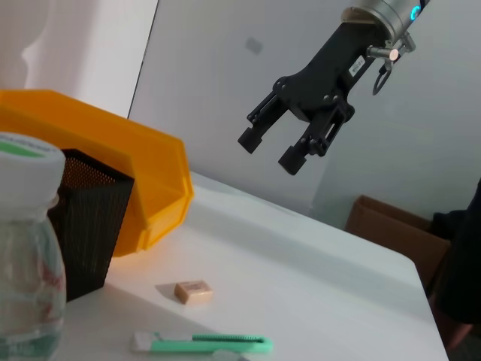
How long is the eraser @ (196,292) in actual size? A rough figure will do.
It measures roughly 36 mm.
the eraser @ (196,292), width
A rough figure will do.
Something like 22 mm.
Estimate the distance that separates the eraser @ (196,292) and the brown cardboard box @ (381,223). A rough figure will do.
That's roughly 2209 mm.
